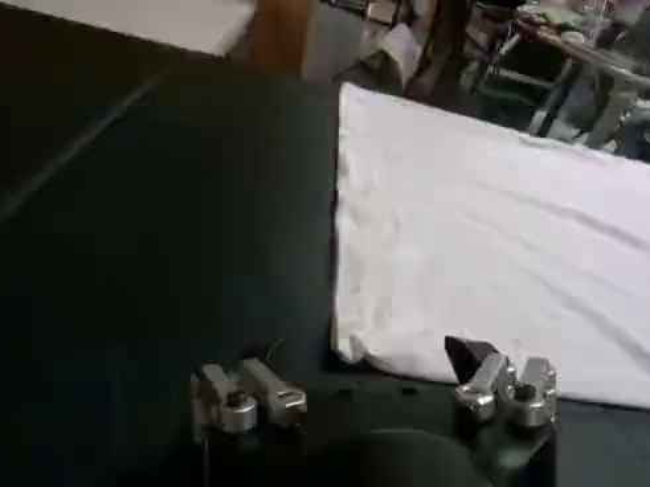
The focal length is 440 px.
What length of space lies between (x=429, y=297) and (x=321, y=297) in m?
0.079

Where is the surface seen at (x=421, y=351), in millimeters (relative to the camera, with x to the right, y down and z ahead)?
(59, 65, 260)

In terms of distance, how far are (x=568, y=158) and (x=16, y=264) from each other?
587 millimetres

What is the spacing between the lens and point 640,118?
193.1 centimetres

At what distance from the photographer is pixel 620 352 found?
290mm

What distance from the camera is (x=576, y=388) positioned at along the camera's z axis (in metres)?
0.260

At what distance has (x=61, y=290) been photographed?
0.816 ft

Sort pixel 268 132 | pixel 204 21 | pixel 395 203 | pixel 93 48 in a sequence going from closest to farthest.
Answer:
pixel 395 203, pixel 268 132, pixel 93 48, pixel 204 21

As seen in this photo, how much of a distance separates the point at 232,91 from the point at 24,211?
297 millimetres

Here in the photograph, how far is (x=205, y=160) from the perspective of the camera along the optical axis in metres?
0.392

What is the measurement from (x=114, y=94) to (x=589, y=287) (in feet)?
1.596

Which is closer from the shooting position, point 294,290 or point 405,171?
point 294,290

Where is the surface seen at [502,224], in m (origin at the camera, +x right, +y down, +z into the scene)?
(0.166, -0.018, 0.399)

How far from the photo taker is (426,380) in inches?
9.66

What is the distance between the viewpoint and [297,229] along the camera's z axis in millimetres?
337

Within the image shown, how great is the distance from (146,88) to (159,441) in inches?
16.10

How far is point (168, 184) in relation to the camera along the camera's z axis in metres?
0.352

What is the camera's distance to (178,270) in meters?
0.279

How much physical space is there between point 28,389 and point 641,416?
331mm

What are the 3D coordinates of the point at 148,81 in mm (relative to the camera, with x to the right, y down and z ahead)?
(-198, -183, 502)

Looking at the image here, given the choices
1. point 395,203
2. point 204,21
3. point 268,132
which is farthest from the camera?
point 204,21

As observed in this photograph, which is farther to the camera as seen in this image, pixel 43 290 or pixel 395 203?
pixel 395 203

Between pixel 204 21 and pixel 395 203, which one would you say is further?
pixel 204 21
